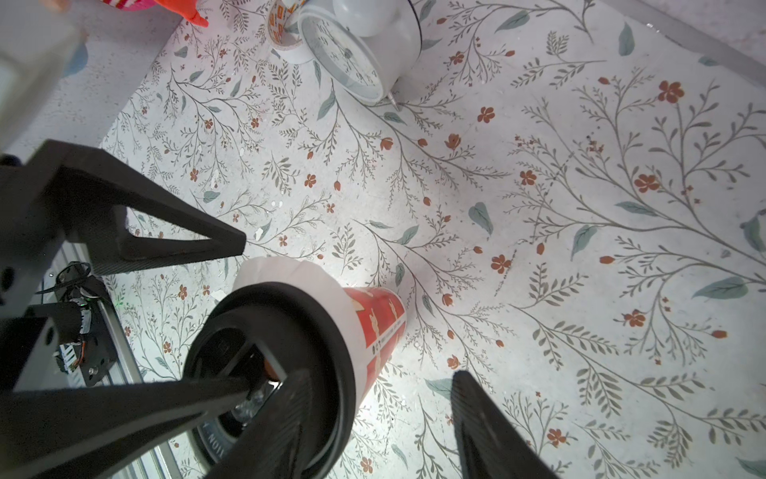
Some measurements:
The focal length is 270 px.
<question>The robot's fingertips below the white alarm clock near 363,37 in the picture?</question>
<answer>yes</answer>
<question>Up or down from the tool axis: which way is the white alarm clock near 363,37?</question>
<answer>up</answer>
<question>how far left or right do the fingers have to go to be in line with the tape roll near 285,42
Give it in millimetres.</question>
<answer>left by 133</answer>
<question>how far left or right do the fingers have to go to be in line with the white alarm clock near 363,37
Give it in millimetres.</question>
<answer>left by 16</answer>
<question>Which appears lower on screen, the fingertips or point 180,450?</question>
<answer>point 180,450</answer>
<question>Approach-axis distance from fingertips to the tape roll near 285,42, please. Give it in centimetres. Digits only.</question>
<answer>37.5</answer>
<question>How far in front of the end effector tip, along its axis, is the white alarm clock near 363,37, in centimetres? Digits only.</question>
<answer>19.7</answer>
